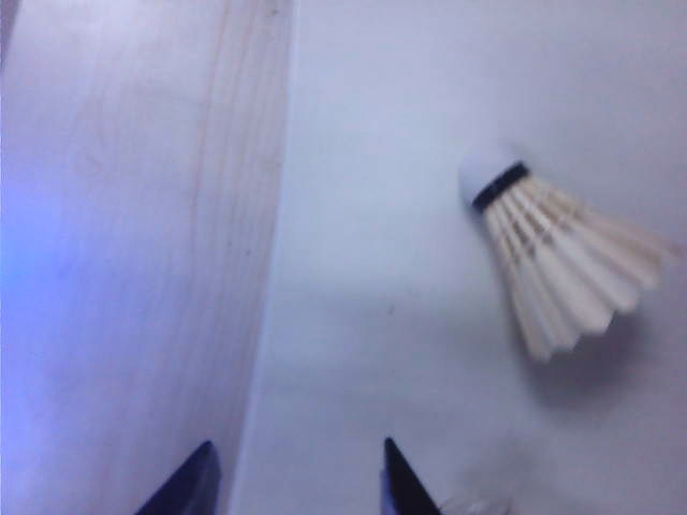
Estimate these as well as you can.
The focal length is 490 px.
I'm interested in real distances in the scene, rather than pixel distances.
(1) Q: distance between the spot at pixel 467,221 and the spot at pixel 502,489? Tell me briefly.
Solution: Best guess: 11.9 centimetres.
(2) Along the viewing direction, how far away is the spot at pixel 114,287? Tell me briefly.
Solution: Estimated at 24.7 centimetres.
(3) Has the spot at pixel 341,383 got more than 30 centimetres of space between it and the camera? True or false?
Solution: false
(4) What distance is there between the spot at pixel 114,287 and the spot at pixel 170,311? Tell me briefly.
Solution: ~3.0 centimetres
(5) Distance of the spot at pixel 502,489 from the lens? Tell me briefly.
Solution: About 21.4 centimetres from the camera.
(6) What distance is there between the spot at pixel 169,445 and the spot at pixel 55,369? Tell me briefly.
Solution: It's about 6.6 centimetres.
